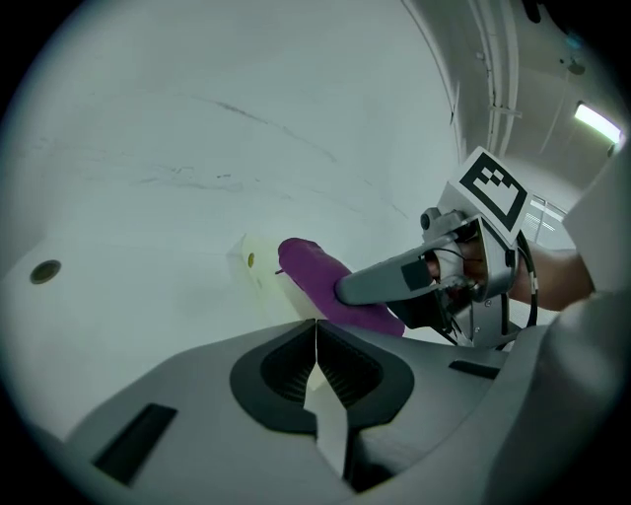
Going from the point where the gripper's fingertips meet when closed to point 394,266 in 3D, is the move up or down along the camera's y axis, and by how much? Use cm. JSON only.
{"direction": "up", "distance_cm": 4.1}

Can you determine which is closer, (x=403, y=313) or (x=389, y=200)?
(x=403, y=313)

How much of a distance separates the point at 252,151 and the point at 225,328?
1.074 feet

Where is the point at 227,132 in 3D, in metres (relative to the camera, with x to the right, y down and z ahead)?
(-0.172, -0.228, 0.217)

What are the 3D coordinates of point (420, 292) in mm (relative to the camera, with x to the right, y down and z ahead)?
(78, 31, 96)

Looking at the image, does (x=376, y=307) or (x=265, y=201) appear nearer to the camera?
(x=376, y=307)

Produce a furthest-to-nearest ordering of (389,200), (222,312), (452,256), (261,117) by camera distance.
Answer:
1. (389,200)
2. (261,117)
3. (222,312)
4. (452,256)

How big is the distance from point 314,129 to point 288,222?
248mm

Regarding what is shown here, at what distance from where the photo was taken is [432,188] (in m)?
0.965

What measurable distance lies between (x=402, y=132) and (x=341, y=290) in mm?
744

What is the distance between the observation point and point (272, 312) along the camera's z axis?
0.672 ft

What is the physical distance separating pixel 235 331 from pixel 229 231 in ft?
0.735

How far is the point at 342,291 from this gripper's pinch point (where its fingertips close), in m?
0.029

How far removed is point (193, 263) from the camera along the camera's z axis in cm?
25.2

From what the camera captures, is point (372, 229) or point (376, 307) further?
point (372, 229)

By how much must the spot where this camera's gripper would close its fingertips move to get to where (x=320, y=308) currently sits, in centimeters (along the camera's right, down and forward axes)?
(-0.4, 0.2, 2.7)

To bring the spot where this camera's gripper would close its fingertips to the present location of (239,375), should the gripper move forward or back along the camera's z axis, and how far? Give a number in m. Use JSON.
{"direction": "back", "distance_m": 0.063}

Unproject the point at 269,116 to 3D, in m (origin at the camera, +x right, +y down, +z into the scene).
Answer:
(-0.098, -0.281, 0.243)

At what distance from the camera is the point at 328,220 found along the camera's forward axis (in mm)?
476

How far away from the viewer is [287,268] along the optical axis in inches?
5.91

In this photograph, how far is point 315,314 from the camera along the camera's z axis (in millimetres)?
176

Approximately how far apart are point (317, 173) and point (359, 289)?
1.157 ft

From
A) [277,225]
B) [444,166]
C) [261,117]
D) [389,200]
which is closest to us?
[261,117]

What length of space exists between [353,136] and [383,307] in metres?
0.472

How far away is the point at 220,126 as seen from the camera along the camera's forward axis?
0.204m

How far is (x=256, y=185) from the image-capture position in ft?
0.995

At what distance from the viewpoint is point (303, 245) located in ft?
0.500
